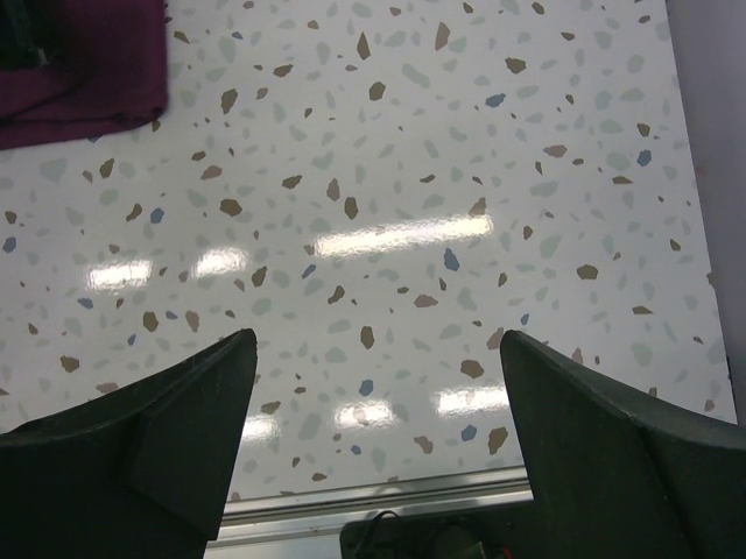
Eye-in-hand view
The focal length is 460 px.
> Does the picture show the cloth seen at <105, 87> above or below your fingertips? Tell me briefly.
In the picture, the cloth seen at <105, 87> is above the fingertips.
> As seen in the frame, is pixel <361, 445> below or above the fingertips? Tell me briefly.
Pixel <361, 445> appears below the fingertips in the frame.
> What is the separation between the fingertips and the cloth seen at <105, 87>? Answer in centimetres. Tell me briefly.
The gap between the jaw tips and the cloth seen at <105, 87> is about 42.7 cm.
